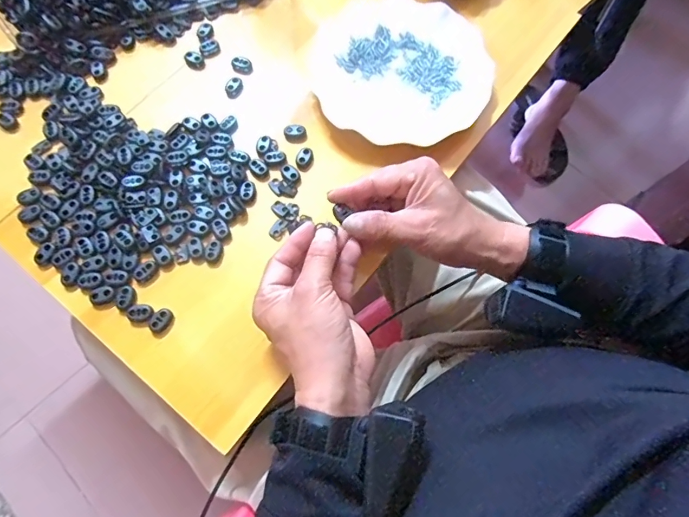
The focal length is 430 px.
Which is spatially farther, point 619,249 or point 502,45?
point 502,45

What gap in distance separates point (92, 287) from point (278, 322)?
0.187 meters

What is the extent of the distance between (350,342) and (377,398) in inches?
6.16

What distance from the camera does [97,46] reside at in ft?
1.498

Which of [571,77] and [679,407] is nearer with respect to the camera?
[679,407]

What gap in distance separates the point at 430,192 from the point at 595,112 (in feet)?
2.950

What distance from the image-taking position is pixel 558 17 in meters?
0.509

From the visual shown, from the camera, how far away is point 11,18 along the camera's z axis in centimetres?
42.7

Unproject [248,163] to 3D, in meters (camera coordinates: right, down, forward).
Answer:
(-0.093, -0.092, 0.418)

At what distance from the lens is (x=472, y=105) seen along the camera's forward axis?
0.439 meters

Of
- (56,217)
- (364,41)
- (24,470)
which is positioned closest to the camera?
(56,217)

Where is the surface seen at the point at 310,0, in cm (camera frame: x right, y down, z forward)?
(-4.9, -36.8, 61.5)

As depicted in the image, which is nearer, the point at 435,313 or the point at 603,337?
the point at 603,337

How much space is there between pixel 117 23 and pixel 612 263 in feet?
1.753

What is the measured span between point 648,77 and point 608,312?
1134 millimetres

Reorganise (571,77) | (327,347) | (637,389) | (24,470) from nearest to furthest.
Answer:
1. (327,347)
2. (637,389)
3. (24,470)
4. (571,77)

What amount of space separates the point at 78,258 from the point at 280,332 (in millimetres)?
214

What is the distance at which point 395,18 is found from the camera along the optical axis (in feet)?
1.559

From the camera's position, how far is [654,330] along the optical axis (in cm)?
33.2

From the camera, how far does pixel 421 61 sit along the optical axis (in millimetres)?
463

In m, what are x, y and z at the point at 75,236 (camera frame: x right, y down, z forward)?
(-0.244, -0.020, 0.392)

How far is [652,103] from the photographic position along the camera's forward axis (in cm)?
116.3

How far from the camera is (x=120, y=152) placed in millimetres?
413
